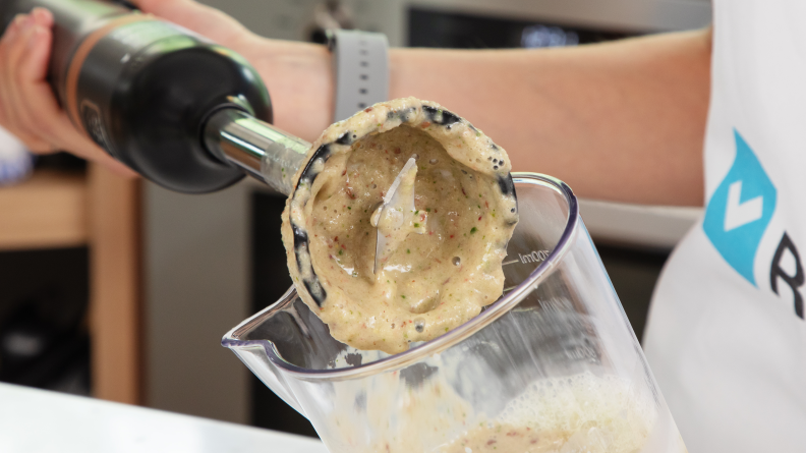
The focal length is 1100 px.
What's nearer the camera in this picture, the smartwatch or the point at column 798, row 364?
the point at column 798, row 364
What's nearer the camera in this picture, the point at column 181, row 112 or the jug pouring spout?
the jug pouring spout
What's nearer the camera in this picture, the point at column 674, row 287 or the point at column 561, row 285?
the point at column 561, row 285
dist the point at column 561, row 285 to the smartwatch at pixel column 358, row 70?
9.3 in
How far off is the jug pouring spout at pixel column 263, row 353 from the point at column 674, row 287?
7.8 in
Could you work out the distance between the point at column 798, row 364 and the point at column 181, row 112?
9.1 in
